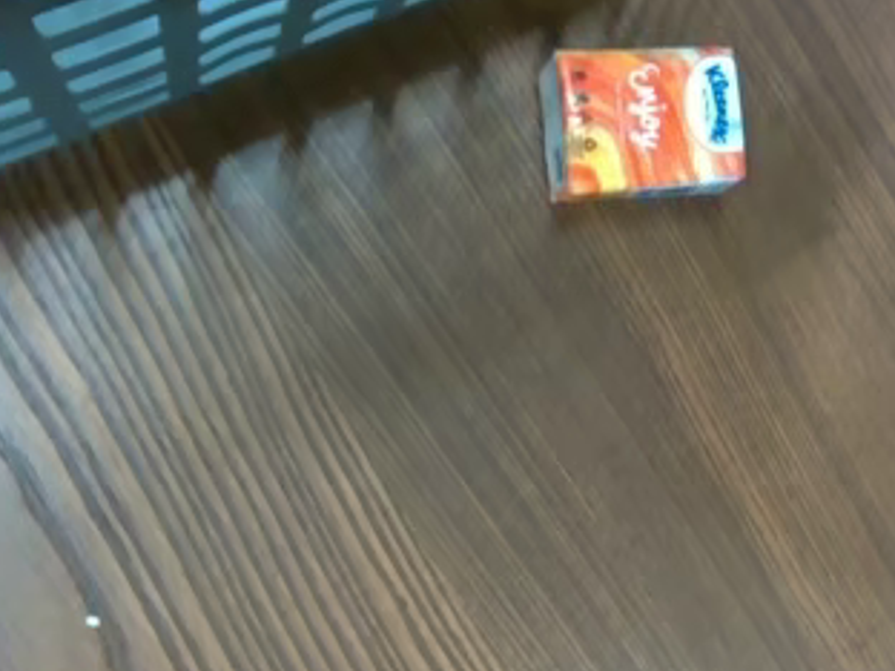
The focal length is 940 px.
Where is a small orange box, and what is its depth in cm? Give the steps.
Location: (641, 104)
Opposite edges: (546, 128), (741, 117)
Span in the image = sqrt((741 - 546)^2 + (128 - 117)^2) = 195 px
Real span ≈ 7.6 cm
Depth = focal length * real span / span in the image = 940 * 7.6 / 195 = 36.6 cm
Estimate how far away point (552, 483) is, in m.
0.37
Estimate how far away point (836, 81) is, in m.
0.40
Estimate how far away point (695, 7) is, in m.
0.38
